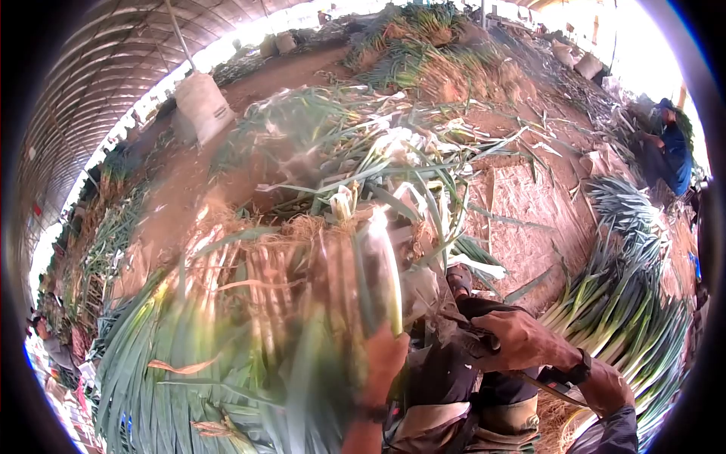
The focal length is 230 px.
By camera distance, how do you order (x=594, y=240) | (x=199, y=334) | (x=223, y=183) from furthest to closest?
(x=223, y=183) → (x=594, y=240) → (x=199, y=334)

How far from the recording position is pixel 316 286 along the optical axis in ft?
1.891

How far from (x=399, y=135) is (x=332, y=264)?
0.947 metres

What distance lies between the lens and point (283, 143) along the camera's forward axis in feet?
4.740

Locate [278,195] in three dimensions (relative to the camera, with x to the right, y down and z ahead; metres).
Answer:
(-0.463, -0.224, 1.213)

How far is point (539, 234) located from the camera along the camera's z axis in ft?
2.753

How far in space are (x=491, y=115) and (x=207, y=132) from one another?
260.1 centimetres

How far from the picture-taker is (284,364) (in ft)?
1.484

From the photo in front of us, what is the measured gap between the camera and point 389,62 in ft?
5.463

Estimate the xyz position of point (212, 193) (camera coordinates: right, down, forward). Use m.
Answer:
(-1.121, -0.322, 1.451)

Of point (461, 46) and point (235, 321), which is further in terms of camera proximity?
point (461, 46)

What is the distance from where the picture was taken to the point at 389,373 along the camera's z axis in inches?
13.96

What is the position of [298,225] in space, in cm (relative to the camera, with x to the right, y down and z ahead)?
(-20.3, -3.6, 71.8)

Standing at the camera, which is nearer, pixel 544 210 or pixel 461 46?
pixel 544 210

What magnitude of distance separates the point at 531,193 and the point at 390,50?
181.7cm

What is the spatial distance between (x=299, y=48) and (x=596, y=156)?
18.153 feet

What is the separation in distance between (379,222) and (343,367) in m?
0.377

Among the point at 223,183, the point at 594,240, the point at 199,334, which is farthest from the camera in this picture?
the point at 223,183

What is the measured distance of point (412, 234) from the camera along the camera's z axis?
675mm

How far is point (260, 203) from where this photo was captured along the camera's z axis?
1232 mm

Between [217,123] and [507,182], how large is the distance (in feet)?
8.264

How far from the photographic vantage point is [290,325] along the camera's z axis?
0.510 m

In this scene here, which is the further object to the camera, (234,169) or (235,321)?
(234,169)
